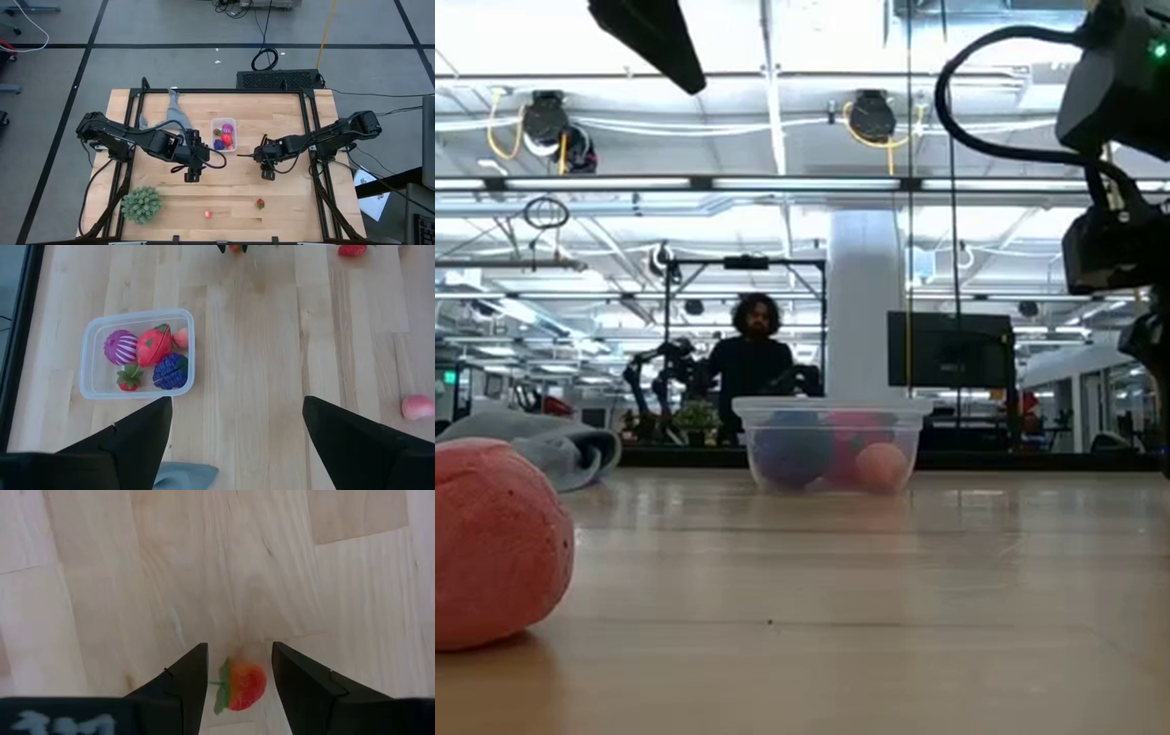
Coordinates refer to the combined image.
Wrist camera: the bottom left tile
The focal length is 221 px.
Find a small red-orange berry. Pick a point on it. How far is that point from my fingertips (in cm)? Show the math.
Where the fingertips would meet: pixel (239, 651), depth: about 10.9 cm
Small red-orange berry: pixel (245, 684), depth: about 11.6 cm
Ahead = object depth - fingertip depth = 11.6 - 10.9 = 0.7 cm
Right of the fingertips: about 0.4 cm
Down from the fingertips: about 1.9 cm
Straight-line distance = sqrt(ahead^2 + right^2 + down^2) = sqrt(0.7^2 + 0.4^2 + 1.9^2) = 2.1 cm
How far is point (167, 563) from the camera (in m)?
0.124
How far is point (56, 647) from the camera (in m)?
0.133
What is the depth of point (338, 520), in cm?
11.4
